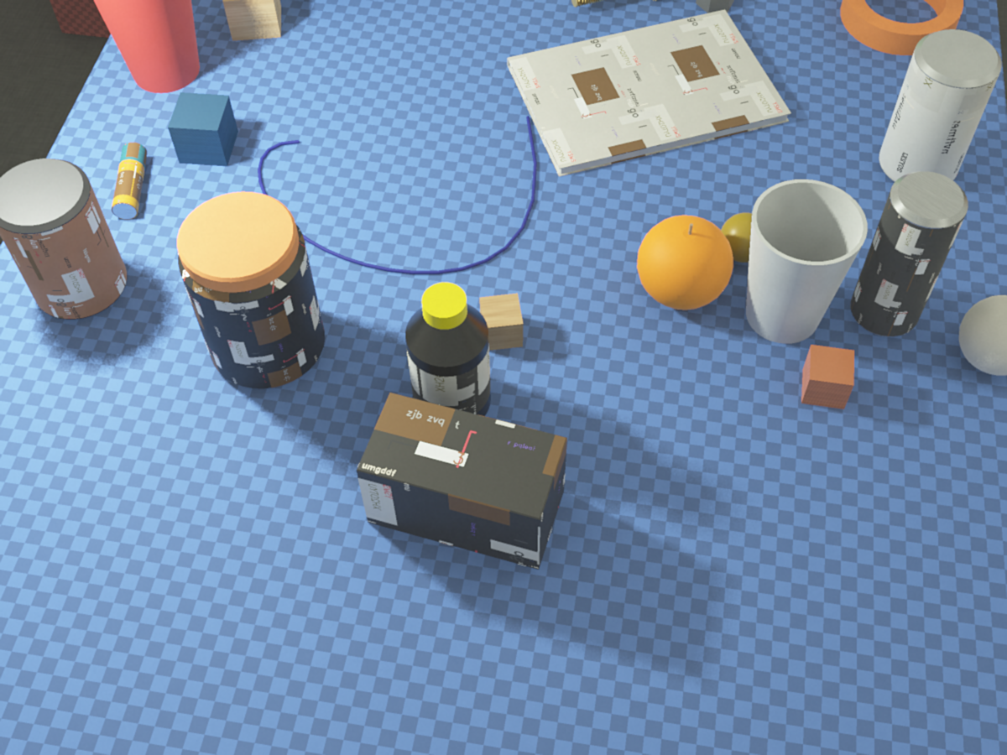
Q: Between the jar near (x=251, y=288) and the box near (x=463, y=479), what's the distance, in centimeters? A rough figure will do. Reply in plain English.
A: Straight-line distance, the jar near (x=251, y=288) to the box near (x=463, y=479): 19 centimetres.
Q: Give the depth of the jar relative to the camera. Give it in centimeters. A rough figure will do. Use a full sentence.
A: The range from the camera to the jar is 83 centimetres.
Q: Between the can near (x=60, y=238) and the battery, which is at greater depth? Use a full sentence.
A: In this photo, of the can near (x=60, y=238) and the battery, the more distant one is the battery.
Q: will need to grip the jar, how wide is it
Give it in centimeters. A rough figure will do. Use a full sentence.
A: Side to side, the width of the jar is about 9 centimetres.
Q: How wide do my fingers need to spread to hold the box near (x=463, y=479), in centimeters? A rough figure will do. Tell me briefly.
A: In reality, the box near (x=463, y=479) is 9 centimetres wide.
